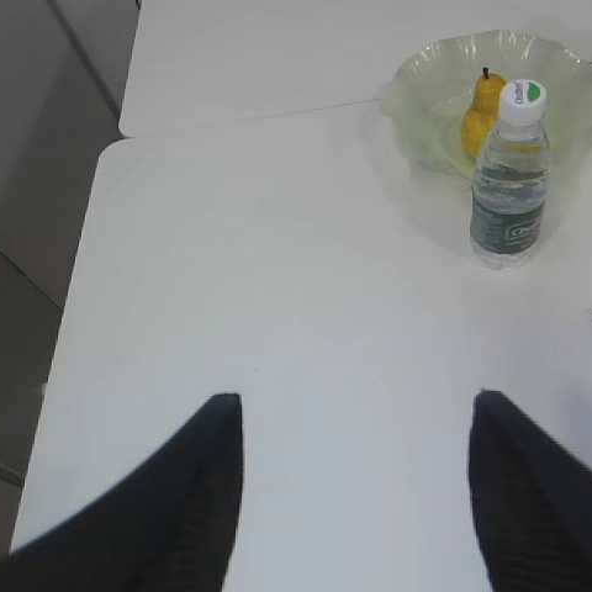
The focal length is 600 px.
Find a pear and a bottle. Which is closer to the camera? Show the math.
Pear: pixel (481, 116), depth ≈ 59.2 cm
Bottle: pixel (513, 163), depth ≈ 45.6 cm
Comparison: 45.6 < 59.2
Answer: bottle
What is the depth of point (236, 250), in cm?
61.4
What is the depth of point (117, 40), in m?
1.297
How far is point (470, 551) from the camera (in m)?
0.426
